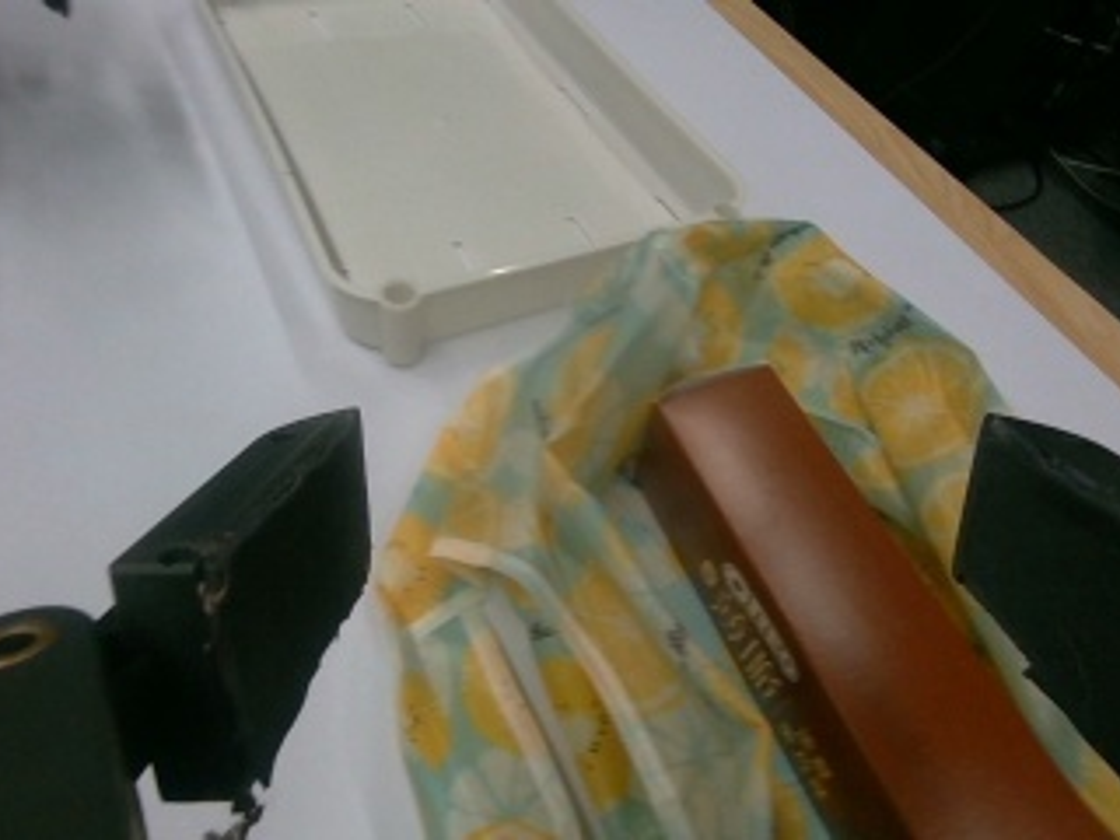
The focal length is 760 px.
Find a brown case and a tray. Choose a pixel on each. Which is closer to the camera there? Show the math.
Brown case: at (918, 761), depth ~ 20.2 cm
Tray: at (481, 155), depth ~ 41.9 cm
Comparison: 20.2 < 41.9
Closer to the camera: brown case
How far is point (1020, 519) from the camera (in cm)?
8.4
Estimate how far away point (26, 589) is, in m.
0.25
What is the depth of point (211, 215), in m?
0.36
